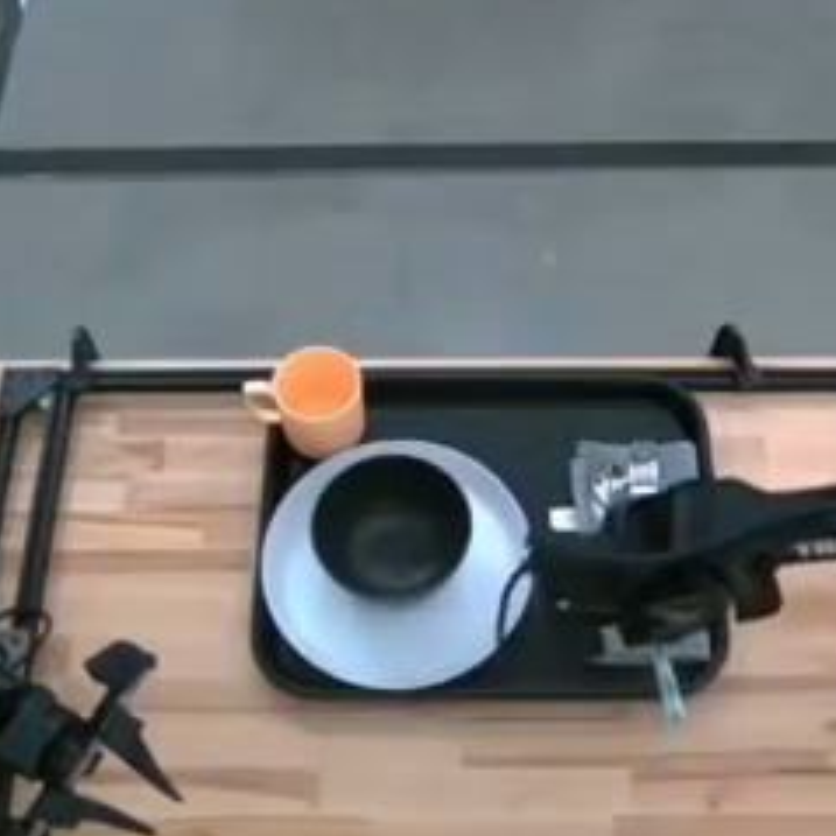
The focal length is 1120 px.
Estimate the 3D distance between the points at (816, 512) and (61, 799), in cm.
57.4
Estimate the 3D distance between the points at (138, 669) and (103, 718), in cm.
5.3
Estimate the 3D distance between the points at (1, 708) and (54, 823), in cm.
9.5
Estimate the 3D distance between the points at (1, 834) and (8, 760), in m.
0.074
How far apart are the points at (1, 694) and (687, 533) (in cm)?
51.9
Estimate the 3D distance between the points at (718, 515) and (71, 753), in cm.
50.4
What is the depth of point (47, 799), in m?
0.826
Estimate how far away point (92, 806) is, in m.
0.831
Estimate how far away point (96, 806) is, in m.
0.831
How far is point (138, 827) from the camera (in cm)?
83.3
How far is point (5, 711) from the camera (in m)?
0.833
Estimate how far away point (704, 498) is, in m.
0.738
